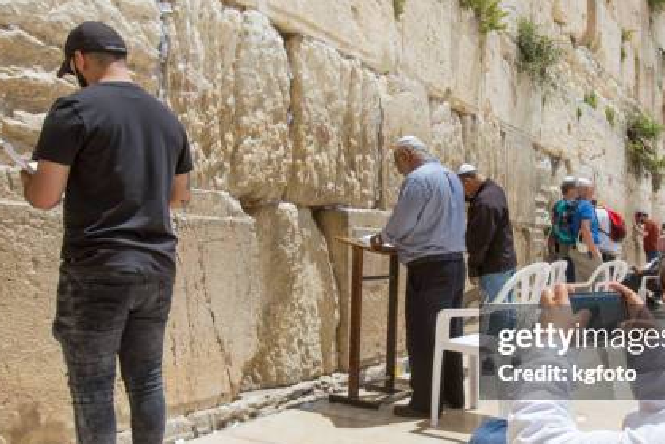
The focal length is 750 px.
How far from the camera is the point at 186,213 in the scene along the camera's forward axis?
3481mm

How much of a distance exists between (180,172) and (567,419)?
1.81 meters

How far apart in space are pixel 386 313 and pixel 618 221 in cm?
333

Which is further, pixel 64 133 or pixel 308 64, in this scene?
pixel 308 64

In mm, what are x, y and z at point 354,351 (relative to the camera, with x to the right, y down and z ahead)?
(124, 716, 4128)

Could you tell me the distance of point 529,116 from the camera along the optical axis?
7.60 meters

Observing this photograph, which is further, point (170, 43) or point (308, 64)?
point (308, 64)

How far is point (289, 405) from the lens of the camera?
412cm

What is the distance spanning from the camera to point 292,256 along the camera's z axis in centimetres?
418

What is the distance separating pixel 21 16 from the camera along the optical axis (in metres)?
2.89

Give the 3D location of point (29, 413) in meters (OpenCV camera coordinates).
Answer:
(-1.11, 0.71, 2.83)

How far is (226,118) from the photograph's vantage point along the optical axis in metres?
3.73

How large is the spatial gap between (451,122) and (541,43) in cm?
210

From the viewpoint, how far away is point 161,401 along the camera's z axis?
2562mm

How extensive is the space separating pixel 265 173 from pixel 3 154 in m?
1.41

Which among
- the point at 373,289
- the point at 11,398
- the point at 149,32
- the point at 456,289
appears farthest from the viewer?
the point at 373,289

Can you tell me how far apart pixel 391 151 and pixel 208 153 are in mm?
1754

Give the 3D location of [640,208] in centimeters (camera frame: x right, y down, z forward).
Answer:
(495, -22, 1171)

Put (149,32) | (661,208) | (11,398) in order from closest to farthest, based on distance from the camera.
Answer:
(11,398) < (149,32) < (661,208)

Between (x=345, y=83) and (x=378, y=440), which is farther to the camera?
(x=345, y=83)

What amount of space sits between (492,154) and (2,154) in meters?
4.70

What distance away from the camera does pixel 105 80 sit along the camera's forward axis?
8.08 feet

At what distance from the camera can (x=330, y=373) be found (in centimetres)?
452
